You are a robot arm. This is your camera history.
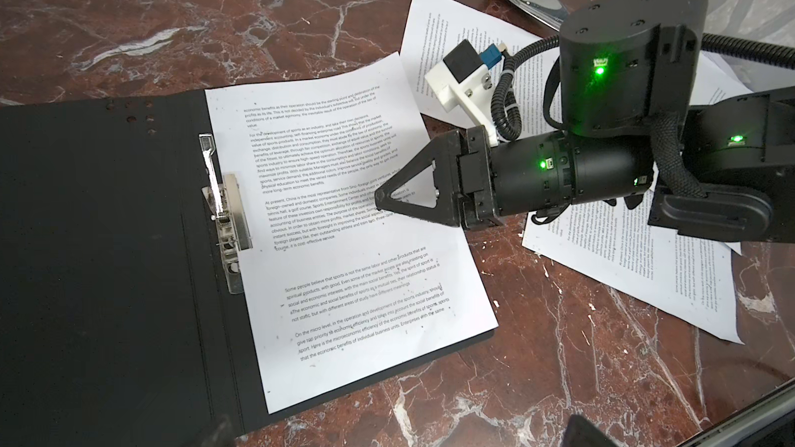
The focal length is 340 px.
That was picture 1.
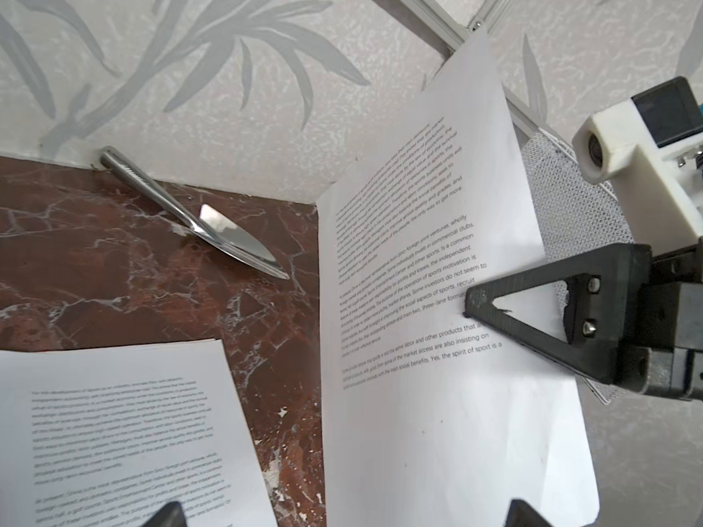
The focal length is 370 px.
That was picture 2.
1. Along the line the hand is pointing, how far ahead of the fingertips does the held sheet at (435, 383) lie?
roughly 12.4 centimeters
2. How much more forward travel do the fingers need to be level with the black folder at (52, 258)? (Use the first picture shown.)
roughly 17.5 centimeters
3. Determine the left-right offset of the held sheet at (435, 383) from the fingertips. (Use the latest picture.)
5.9 centimeters to the right
